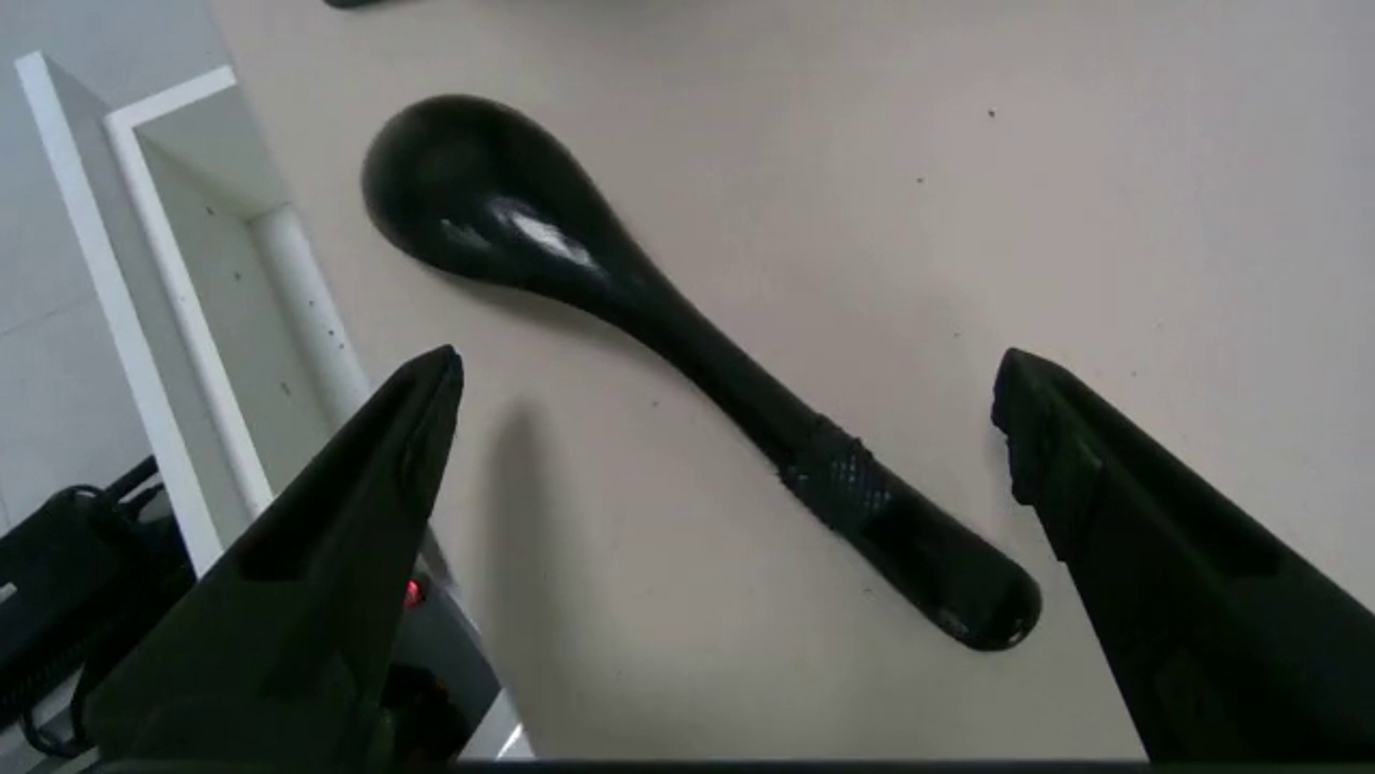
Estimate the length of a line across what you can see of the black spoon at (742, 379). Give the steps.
Actual span ≈ 15.3 cm
Endpoints: (385, 128), (1036, 585)
Apparent span = √((1036 - 385)² + (585 - 128)²) = 795 px
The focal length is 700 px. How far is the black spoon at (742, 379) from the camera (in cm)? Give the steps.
Depth = focal length · actual span / apparent span = 700 · 15.3 / 795 = 13.5 cm
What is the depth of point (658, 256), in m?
0.147
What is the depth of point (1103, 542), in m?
0.092
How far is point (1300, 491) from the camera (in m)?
0.136
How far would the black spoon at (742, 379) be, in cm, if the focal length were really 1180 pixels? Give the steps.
Depth = focal length · actual span / apparent span = 1180 · 15.3 / 795 = 22.7 cm
